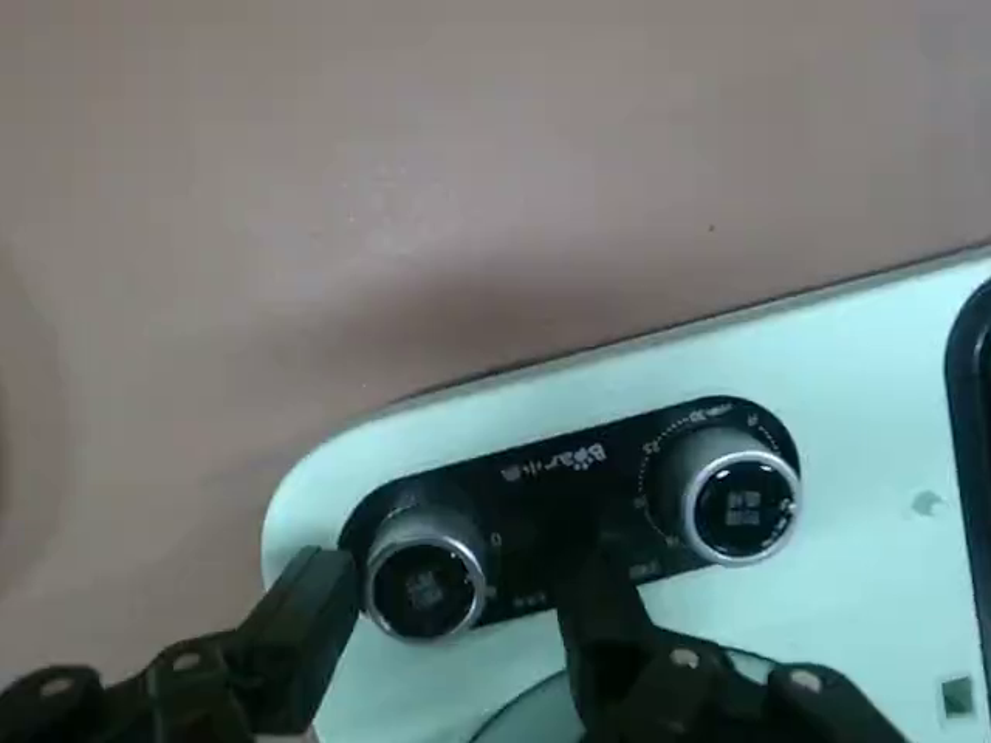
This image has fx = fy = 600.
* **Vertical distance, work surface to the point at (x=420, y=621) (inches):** 2.8
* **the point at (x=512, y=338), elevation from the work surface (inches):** 0.0
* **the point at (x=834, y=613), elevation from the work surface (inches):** 2.1
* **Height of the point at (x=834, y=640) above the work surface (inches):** 2.1
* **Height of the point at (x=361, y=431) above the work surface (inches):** 2.0
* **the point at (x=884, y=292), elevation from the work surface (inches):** 2.1
